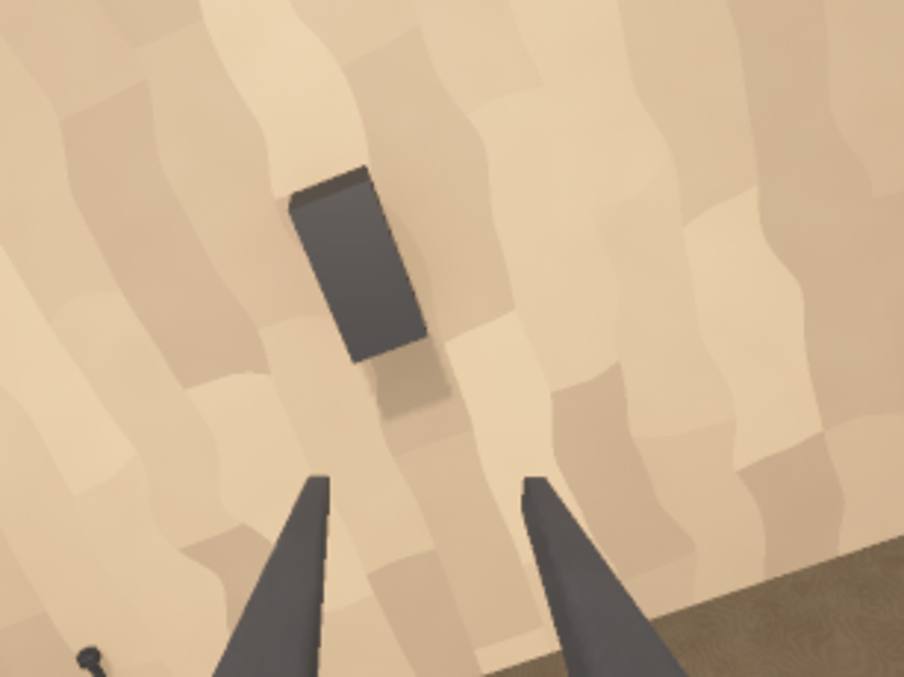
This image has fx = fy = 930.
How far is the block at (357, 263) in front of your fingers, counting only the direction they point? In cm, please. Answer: 10.8
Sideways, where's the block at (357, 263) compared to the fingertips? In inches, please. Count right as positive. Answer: -0.4
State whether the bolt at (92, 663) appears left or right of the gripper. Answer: left
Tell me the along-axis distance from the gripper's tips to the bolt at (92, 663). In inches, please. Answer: 4.7
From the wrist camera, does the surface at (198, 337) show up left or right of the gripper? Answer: left
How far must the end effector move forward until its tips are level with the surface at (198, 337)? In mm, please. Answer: 126
